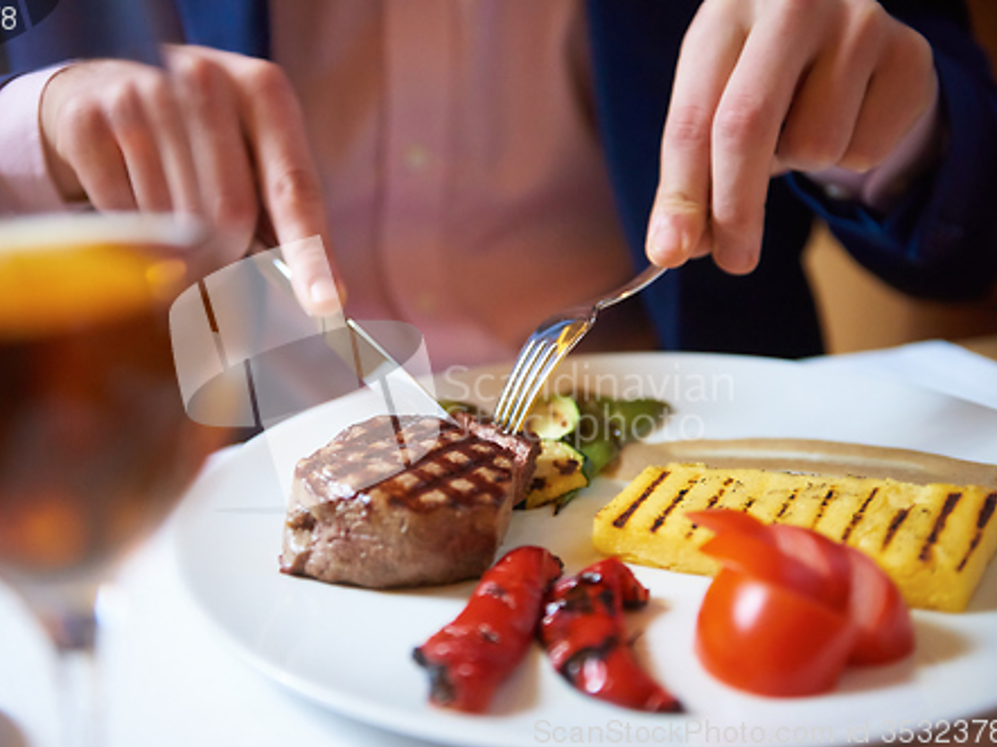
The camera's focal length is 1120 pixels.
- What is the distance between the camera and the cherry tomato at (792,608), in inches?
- about 12.6 inches
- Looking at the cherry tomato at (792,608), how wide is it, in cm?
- about 4.9 centimeters
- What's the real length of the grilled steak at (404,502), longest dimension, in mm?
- about 92 millimeters
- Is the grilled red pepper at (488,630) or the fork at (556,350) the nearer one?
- the grilled red pepper
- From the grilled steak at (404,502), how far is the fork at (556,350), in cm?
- about 12.6 centimeters
